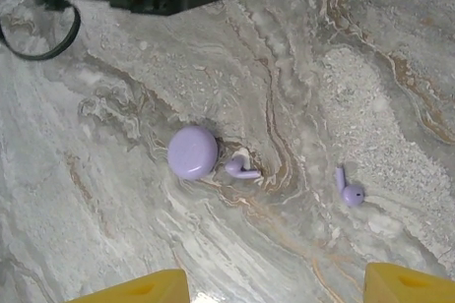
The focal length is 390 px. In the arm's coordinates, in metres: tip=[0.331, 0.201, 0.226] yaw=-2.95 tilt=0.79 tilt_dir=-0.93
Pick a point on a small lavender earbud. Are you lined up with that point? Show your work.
Small lavender earbud: at (352, 194)
Going straight down, the gripper lands at: (389, 249)
Error right in the image ≈ -0.023 m
Error up in the image ≈ 0.041 m
Image right, in the arm's axes = (cos(yaw), sin(yaw)) = (cos(-2.95), sin(-2.95)) = (-0.982, -0.190)
Image up, in the arm's axes = (-sin(yaw), cos(yaw)) = (0.190, -0.982)
Move = error right * image right + error up * image up = -0.023 * (-0.982, -0.190) + 0.041 * (0.190, -0.982) = (0.030, -0.036) m
Goal = tip + move = (0.331, 0.201) + (0.030, -0.036) = (0.361, 0.165) m
Length of the move = sqrt(0.030^2 + (-0.036)^2) = 0.047 m
Lined up (within 0.02 m)? 0.047 >= 0.02, so no
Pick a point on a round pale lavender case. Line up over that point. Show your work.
Round pale lavender case: at (192, 152)
Going straight down, the gripper lands at: (389, 249)
Error right in the image ≈ -0.159 m
Error up in the image ≈ 0.085 m
Image right, in the arm's axes = (cos(yaw), sin(yaw)) = (cos(-2.95), sin(-2.95)) = (-0.982, -0.190)
Image up, in the arm's axes = (-sin(yaw), cos(yaw)) = (0.190, -0.982)
Move = error right * image right + error up * image up = -0.159 * (-0.982, -0.190) + 0.085 * (0.190, -0.982) = (0.172, -0.053) m
Goal = tip + move = (0.331, 0.201) + (0.172, -0.053) = (0.503, 0.148) m
Length of the move = sqrt(0.172^2 + (-0.053)^2) = 0.180 m
Lined up before moving (within 0.02 m)? 0.180 >= 0.02, so no
